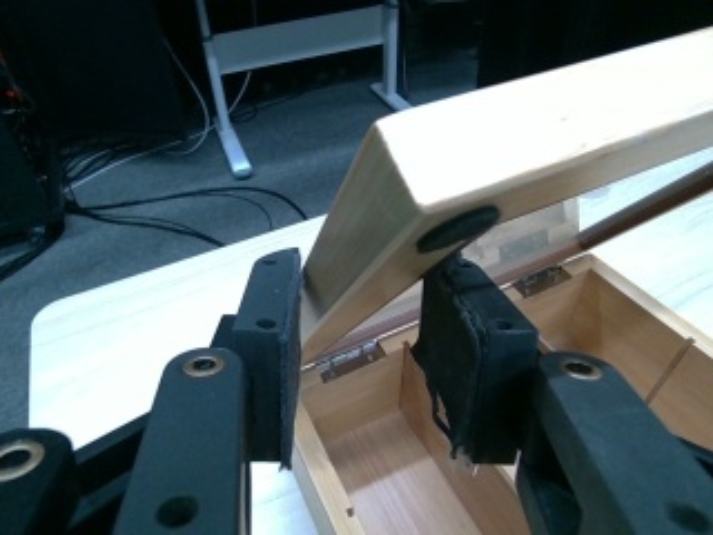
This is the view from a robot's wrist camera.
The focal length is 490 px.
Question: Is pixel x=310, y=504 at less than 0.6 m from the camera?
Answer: yes

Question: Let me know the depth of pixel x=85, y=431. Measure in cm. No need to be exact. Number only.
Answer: 32

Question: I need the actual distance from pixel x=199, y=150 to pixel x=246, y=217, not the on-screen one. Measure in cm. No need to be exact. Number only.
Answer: 57

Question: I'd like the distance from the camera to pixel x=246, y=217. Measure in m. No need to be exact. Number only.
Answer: 1.64

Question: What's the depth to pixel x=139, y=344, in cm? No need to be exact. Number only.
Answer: 38

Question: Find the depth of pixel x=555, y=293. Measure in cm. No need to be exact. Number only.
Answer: 32

